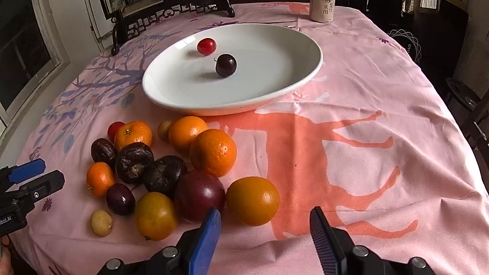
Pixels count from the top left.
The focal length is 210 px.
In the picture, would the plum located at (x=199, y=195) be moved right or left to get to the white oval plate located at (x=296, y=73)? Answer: right
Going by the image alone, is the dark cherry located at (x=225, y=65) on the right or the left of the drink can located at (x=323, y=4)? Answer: left
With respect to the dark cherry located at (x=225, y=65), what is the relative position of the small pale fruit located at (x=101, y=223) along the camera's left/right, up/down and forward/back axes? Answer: 9.1 cm left; 18.2 cm down; 11.9 cm back
